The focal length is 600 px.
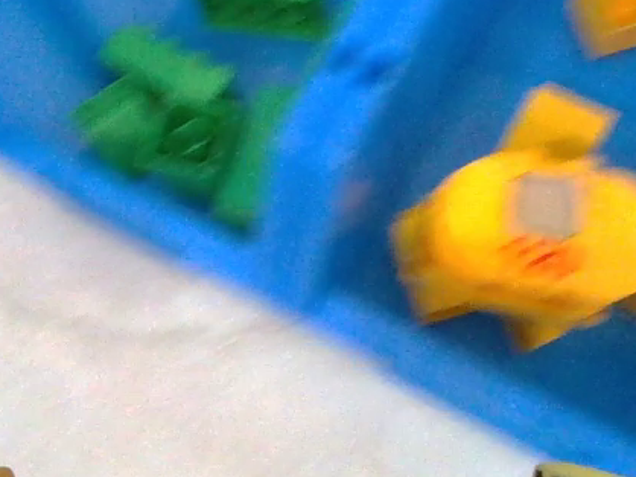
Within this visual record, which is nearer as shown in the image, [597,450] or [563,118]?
[597,450]

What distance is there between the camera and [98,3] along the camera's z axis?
10.92 inches

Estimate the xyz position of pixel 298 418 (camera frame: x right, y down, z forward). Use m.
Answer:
(-0.008, 0.077, 0.251)

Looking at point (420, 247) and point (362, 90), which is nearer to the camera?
point (362, 90)

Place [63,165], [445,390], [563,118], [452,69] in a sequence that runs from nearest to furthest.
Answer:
[445,390], [63,165], [563,118], [452,69]

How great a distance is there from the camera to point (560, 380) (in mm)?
246

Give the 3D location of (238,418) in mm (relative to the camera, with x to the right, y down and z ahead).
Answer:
(-35, 78, 253)

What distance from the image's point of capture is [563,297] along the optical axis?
0.177 m

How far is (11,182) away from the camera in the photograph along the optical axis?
0.977 ft

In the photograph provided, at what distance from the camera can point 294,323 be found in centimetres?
26.5

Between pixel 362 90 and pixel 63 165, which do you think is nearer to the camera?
pixel 362 90

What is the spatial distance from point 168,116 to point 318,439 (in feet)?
0.495

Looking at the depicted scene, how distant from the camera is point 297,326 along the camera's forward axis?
0.264m

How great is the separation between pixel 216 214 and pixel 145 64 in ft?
0.255

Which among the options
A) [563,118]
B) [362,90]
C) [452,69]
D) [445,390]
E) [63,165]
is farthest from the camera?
[452,69]

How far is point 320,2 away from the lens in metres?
0.283

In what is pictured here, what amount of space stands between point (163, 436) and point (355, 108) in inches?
6.53

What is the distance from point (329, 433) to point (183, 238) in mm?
103

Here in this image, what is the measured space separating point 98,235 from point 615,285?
0.725 ft

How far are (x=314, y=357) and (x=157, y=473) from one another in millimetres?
84

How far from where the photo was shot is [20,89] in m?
0.256

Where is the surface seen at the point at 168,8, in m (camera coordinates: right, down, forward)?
(-0.080, -0.122, 0.319)

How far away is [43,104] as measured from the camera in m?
0.270
